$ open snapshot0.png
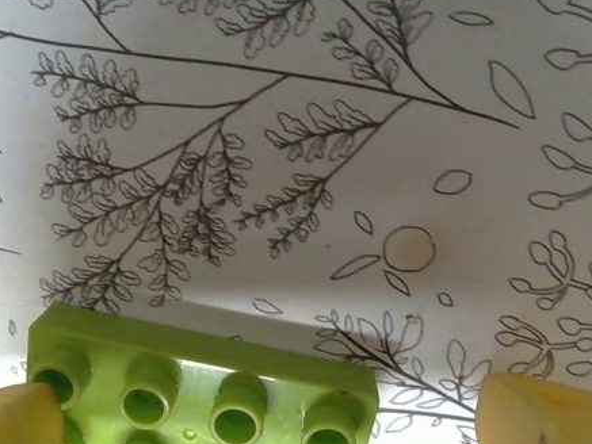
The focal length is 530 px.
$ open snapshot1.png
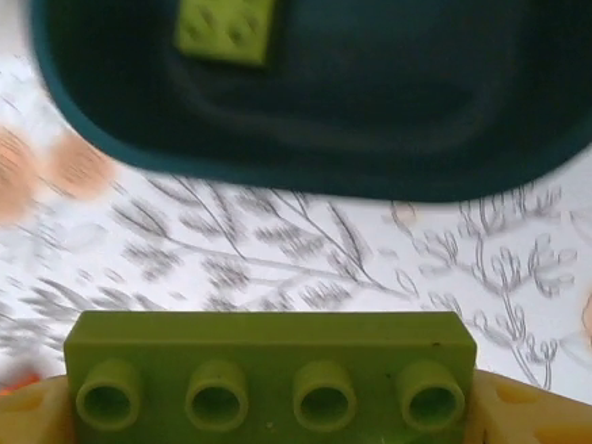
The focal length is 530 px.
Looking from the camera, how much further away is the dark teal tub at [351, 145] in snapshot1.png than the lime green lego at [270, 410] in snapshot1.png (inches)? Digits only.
4.4

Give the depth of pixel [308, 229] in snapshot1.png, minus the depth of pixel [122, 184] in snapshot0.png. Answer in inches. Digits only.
4.5

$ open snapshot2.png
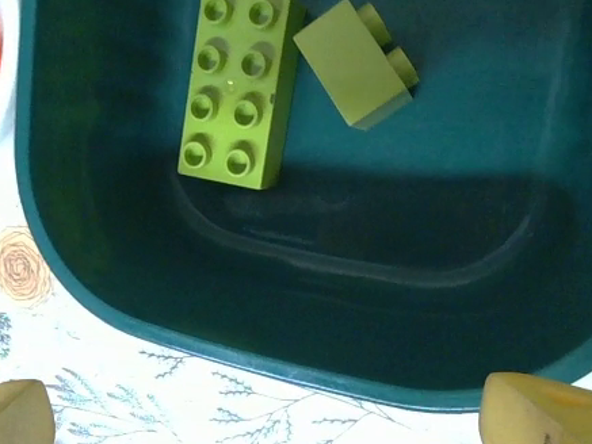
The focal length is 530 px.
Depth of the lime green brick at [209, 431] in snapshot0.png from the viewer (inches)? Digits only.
3.9

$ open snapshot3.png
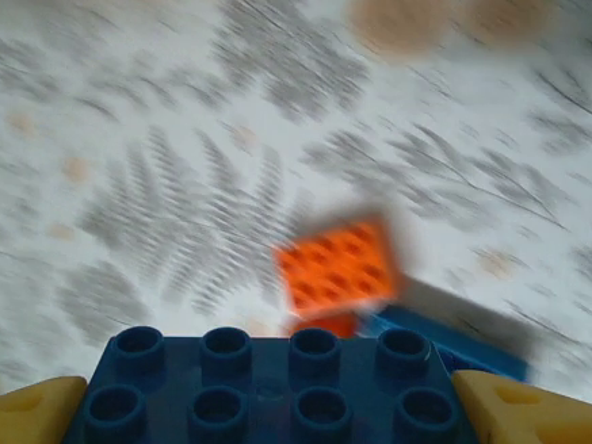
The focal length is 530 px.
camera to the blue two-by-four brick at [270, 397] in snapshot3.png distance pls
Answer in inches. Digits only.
3.3

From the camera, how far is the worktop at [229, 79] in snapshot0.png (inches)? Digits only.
3.4

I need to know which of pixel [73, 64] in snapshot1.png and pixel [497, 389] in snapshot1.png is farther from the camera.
pixel [73, 64] in snapshot1.png

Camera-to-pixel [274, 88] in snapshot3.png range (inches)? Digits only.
9.8

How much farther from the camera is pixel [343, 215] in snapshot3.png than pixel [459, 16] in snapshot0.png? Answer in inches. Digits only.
6.3

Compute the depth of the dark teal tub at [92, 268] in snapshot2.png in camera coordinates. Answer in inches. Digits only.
6.0

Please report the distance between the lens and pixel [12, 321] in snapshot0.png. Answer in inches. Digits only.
4.0

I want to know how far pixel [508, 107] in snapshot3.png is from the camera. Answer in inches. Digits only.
8.2

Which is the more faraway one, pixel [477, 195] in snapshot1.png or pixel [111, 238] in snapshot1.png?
pixel [111, 238] in snapshot1.png

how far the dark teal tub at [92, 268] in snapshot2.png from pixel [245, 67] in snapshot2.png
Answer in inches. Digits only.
3.1

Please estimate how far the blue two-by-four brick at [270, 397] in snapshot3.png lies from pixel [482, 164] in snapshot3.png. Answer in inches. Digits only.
6.3

